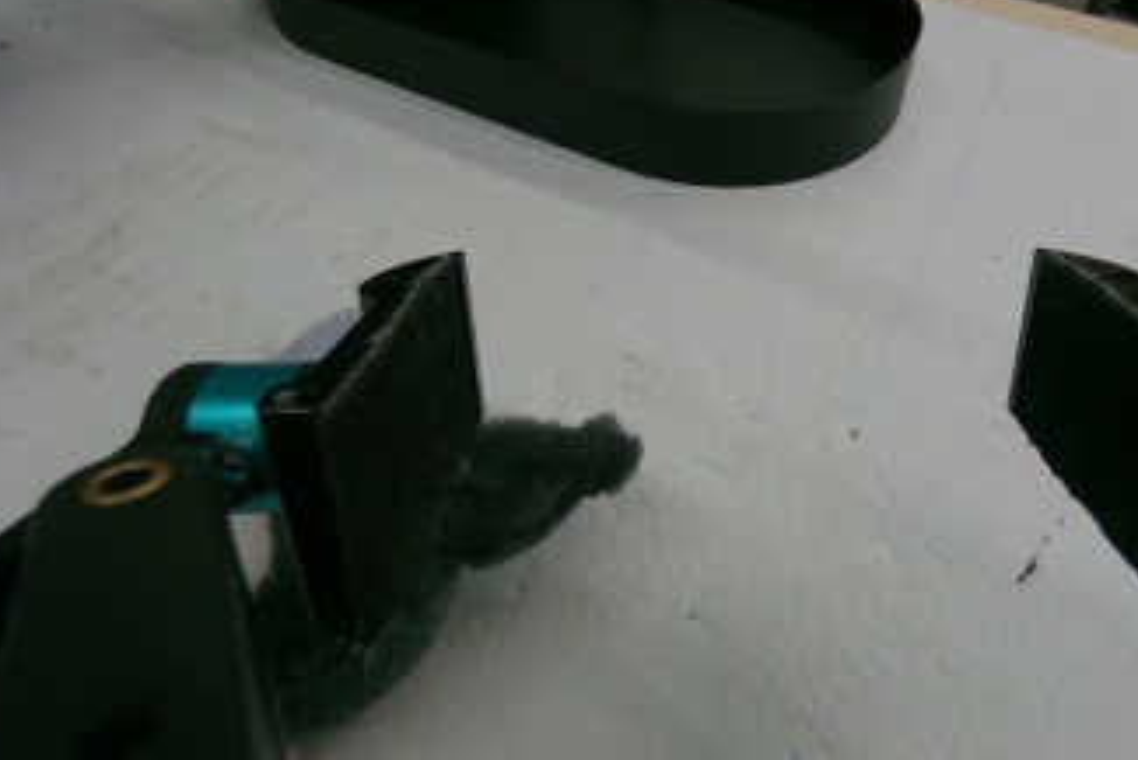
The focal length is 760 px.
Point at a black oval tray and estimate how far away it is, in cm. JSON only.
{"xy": [688, 50], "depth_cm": 32.2}
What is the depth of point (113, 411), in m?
0.192
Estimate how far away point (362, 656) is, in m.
0.122
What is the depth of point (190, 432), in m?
0.080
